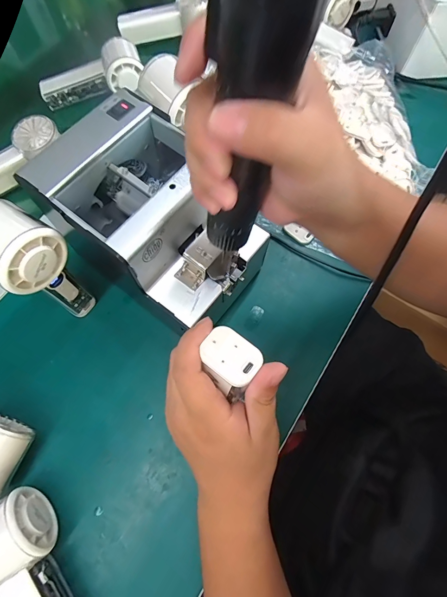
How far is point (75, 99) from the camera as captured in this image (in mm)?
475

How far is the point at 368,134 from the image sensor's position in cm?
43.0

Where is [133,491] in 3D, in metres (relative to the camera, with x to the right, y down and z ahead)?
(-0.087, 0.187, 0.315)

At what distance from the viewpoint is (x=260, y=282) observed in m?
0.389

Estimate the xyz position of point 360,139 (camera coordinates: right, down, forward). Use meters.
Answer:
(0.177, -0.205, 0.421)

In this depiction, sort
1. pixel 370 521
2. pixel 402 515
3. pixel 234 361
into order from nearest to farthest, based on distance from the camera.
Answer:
pixel 234 361
pixel 402 515
pixel 370 521

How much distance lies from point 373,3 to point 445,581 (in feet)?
2.356

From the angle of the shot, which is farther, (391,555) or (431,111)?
(431,111)

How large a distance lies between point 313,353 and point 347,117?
31.5 centimetres

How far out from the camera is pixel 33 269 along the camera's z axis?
25.2 cm

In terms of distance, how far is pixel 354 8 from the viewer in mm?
497

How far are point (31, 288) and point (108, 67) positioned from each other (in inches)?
14.25

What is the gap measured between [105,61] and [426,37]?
43.0 centimetres

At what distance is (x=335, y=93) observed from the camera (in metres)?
0.439

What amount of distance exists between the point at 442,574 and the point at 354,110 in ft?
1.559

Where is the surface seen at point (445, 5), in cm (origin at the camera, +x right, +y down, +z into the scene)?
(27.3, -35.9, 39.9)

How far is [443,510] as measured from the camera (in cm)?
21.5

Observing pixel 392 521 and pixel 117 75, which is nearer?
pixel 392 521

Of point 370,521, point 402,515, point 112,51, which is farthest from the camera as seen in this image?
point 112,51

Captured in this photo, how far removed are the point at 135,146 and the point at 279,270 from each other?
201mm

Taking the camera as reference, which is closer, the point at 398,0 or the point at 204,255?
the point at 204,255

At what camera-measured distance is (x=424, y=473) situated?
0.250 meters

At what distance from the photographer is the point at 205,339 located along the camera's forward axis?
21.6cm
